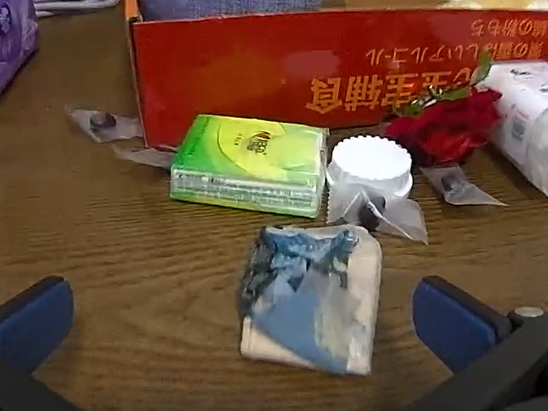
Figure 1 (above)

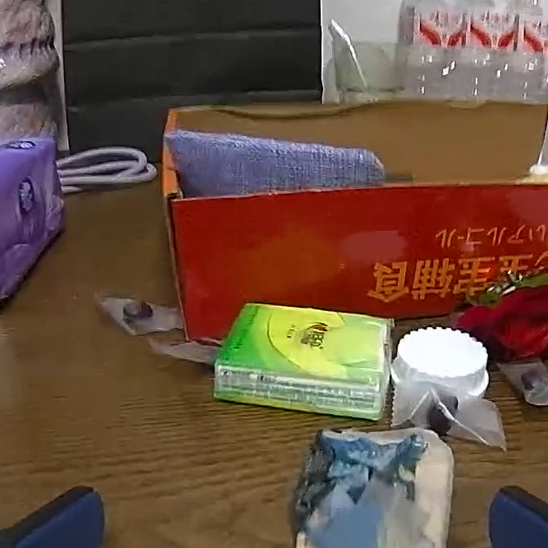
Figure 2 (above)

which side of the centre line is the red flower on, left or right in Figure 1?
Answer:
right
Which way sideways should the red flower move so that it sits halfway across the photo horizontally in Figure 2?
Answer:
left
